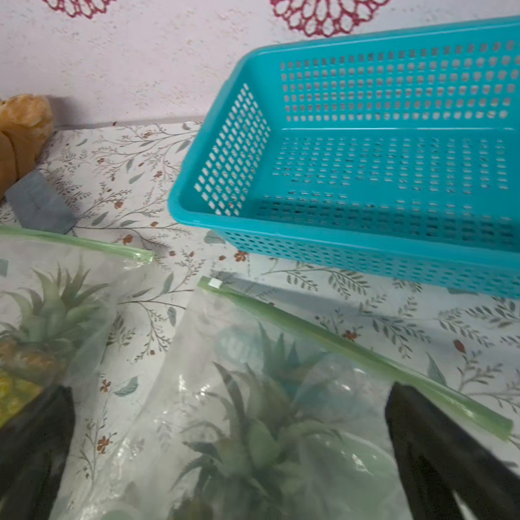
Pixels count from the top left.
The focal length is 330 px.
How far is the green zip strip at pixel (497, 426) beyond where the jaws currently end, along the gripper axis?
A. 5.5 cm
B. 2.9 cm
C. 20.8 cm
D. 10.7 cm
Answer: A
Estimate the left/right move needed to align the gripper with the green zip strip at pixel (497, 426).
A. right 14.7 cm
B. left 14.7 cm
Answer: A
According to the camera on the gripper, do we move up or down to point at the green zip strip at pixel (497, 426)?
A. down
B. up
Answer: A
